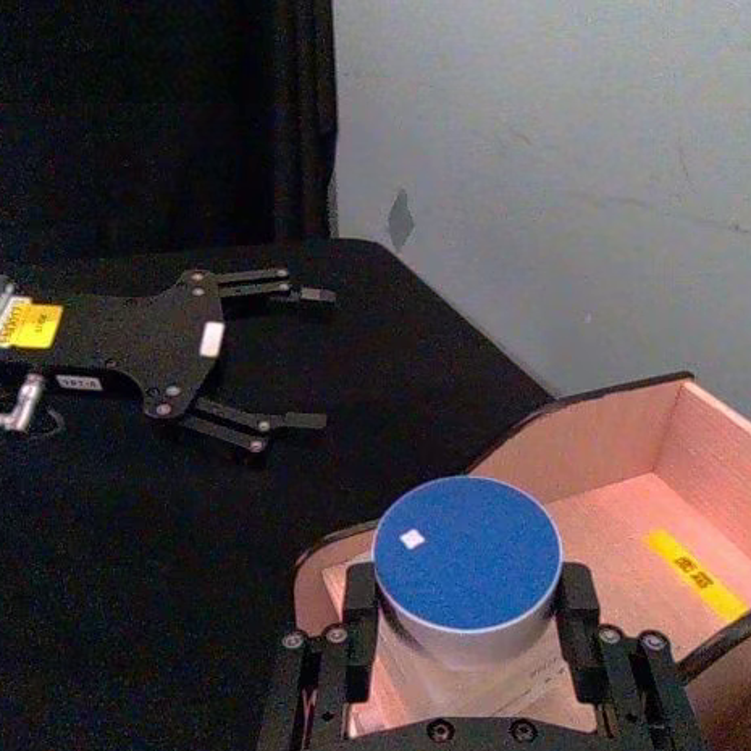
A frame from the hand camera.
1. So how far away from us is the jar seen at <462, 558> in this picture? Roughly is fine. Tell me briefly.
The estimated depth of the jar seen at <462, 558> from the camera is 15 cm.
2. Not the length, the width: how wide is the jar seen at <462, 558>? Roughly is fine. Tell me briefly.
A grasp on the jar seen at <462, 558> requires a jaw opening of about 4 cm.
